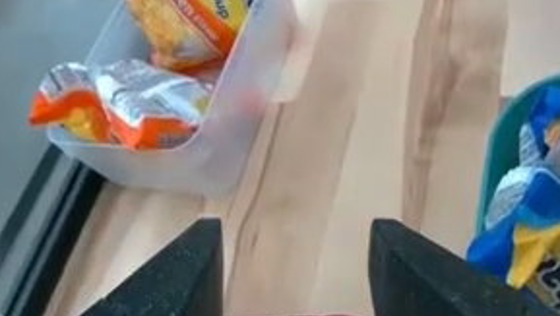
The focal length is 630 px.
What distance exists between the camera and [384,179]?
0.379m

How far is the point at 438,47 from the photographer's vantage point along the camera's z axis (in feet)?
1.376

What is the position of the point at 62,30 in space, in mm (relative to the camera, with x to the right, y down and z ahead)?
(-802, -472, 2251)

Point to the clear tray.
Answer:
(196, 150)

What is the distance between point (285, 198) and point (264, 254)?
0.039 metres

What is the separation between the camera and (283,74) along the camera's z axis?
46.0 cm

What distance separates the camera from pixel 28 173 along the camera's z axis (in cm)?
186.3

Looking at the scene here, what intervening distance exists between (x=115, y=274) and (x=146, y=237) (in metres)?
0.031

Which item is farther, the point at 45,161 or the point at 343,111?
the point at 45,161

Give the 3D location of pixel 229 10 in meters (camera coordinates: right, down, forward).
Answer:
(-0.037, -0.107, 0.452)

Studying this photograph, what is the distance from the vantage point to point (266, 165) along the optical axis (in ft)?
1.369

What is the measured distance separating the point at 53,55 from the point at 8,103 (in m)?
0.232

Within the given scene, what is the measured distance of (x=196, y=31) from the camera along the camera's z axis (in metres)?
0.468

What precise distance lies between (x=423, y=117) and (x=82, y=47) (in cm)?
194.9

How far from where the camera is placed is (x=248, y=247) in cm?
38.7

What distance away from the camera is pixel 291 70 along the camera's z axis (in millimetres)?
459

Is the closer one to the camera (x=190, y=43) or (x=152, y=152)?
(x=152, y=152)

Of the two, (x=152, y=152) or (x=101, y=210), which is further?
(x=101, y=210)
